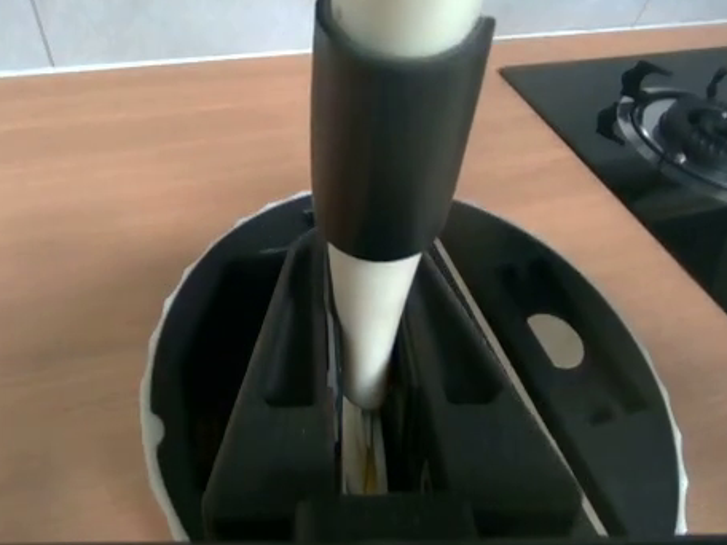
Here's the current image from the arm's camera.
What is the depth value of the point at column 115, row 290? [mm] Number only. 364
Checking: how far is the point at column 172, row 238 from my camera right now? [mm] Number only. 405
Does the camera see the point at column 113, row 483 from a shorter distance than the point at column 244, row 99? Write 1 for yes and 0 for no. 1
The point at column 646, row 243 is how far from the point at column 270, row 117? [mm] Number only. 356
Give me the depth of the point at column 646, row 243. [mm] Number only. 432
